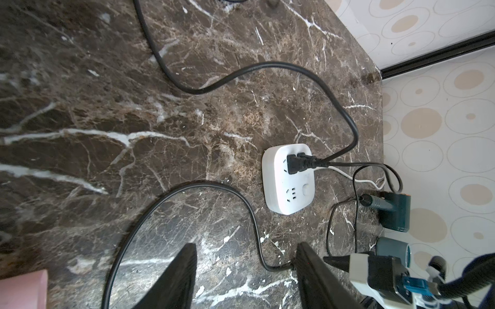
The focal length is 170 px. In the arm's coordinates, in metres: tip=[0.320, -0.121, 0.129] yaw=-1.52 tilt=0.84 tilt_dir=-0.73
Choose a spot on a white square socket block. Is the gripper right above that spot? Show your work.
White square socket block: at (289, 190)
Spot straight below the gripper: (178, 212)
Gap right in the image ≈ 0.153 m
Gap up in the image ≈ 0.014 m
Image right, in the arm's axes = (cos(yaw), sin(yaw)) = (cos(-1.52), sin(-1.52)) = (0.051, -0.999)
Image up, in the arm's axes = (-sin(yaw), cos(yaw)) = (0.999, 0.051)
Move = gap right * image right + gap up * image up = 0.153 * (0.051, -0.999) + 0.014 * (0.999, 0.051) = (0.022, -0.152) m
New position = tip + move = (0.320, -0.121) + (0.022, -0.152) = (0.342, -0.273) m
Length of the move = sqrt(0.022^2 + (-0.152)^2) = 0.154 m
Lined up (within 0.02 m)? 0.154 >= 0.02, so no
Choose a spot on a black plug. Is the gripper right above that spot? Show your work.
Black plug: at (299, 162)
Spot straight below the gripper: (178, 212)
Gap right in the image ≈ 0.159 m
Gap up in the image ≈ 0.053 m
Image right, in the arm's axes = (cos(yaw), sin(yaw)) = (cos(-1.52), sin(-1.52)) = (0.051, -0.999)
Image up, in the arm's axes = (-sin(yaw), cos(yaw)) = (0.999, 0.051)
Move = gap right * image right + gap up * image up = 0.159 * (0.051, -0.999) + 0.053 * (0.999, 0.051) = (0.061, -0.156) m
New position = tip + move = (0.320, -0.121) + (0.061, -0.156) = (0.381, -0.277) m
Length of the move = sqrt(0.061^2 + (-0.156)^2) = 0.168 m
Lined up (within 0.02 m)? 0.168 >= 0.02, so no
